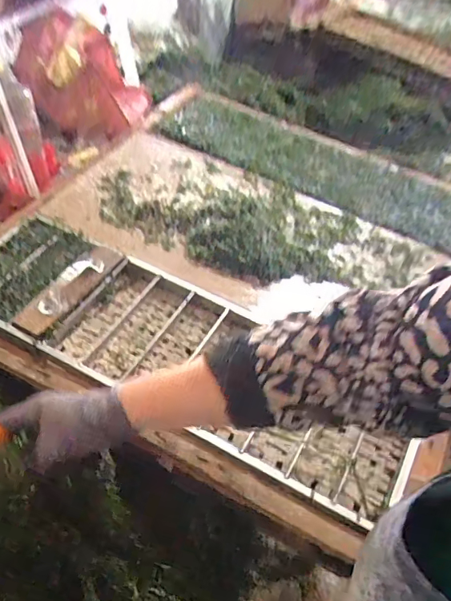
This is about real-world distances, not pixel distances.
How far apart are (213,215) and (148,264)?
15.4 cm

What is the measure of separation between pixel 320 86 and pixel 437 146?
0.585 meters

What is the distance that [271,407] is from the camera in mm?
396

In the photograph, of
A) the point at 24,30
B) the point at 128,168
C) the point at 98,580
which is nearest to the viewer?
the point at 98,580

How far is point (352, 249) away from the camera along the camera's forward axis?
3.153 feet

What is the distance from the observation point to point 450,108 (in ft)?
7.493

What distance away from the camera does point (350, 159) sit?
51.97 inches

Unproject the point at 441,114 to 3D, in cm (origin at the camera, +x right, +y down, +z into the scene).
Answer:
(75.6, -59.8, 219.6)

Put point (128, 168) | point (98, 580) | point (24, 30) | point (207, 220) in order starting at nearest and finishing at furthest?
1. point (98, 580)
2. point (207, 220)
3. point (128, 168)
4. point (24, 30)

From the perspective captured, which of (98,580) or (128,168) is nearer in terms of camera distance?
(98,580)

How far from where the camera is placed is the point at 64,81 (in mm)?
1142

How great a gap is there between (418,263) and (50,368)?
67.9cm

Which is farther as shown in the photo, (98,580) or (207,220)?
(207,220)

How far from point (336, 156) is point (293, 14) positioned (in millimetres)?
1639

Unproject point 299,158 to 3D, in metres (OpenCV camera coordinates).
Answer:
(0.150, -0.289, 1.289)

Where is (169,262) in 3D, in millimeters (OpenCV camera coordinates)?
(-102, -48, 826)

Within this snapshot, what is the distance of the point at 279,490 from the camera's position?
21.40 inches

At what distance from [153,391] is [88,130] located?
100.7cm

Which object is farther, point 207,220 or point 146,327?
point 207,220

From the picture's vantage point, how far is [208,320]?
772 millimetres

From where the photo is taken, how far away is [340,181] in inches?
47.40

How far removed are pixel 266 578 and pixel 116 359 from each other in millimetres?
381

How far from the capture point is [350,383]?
374 mm
